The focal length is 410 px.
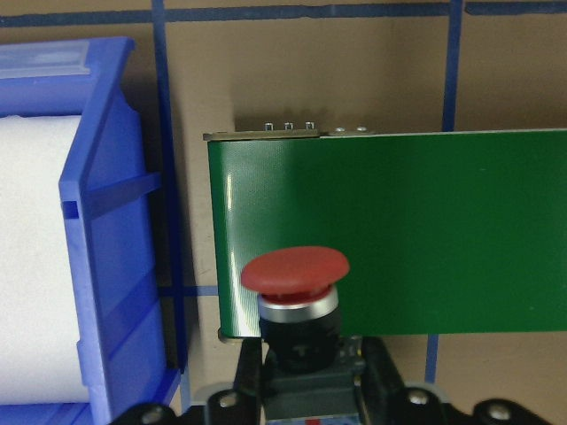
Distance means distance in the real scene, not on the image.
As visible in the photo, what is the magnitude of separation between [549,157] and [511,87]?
88mm

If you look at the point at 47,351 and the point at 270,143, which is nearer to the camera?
the point at 270,143

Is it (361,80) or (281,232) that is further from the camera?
(361,80)

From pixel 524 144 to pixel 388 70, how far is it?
0.122 meters

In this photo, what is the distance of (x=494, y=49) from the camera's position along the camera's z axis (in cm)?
33.5

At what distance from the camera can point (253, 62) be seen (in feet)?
1.120

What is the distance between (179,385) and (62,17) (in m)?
0.349

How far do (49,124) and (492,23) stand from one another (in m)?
0.364

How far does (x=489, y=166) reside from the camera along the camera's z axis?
28.6cm

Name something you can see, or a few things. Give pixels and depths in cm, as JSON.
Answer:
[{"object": "red-capped button", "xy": [294, 270], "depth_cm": 13.6}]

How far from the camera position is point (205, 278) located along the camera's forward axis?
383 mm

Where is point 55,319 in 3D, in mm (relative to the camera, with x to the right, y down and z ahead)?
(-201, 92, 358)

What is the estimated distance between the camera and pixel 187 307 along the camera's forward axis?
15.35 inches

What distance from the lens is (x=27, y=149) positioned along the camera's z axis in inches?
12.96

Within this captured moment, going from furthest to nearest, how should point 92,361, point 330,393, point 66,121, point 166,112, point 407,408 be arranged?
point 166,112 → point 66,121 → point 92,361 → point 330,393 → point 407,408

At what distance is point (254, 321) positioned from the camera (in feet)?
1.019

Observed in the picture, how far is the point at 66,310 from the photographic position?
0.356 meters

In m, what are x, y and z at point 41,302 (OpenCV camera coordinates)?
(-0.211, 0.076, 0.354)
